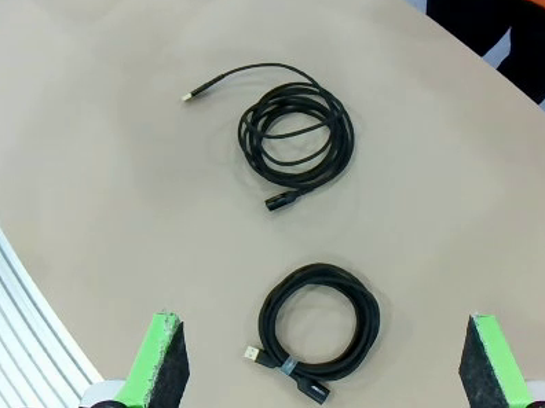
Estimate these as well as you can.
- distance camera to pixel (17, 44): 67.7 cm
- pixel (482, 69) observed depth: 57.6 cm
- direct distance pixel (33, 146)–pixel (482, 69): 59.4 cm
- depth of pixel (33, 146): 61.9 cm
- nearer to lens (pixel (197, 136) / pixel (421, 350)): Pixel (421, 350)
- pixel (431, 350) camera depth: 49.1 cm
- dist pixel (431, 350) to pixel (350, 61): 35.8 cm
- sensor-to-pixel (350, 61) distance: 60.0 cm
